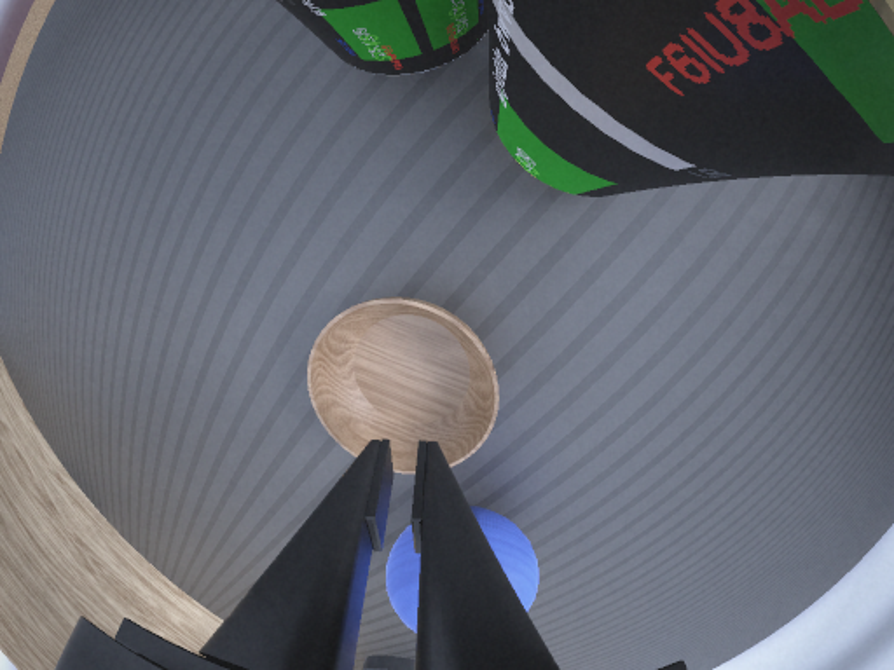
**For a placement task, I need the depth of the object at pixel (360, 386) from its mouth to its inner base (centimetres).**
2 cm

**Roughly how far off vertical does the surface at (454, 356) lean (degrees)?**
89°

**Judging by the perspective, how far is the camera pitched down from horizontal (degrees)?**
70°

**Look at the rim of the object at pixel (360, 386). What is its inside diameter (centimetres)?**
7 cm

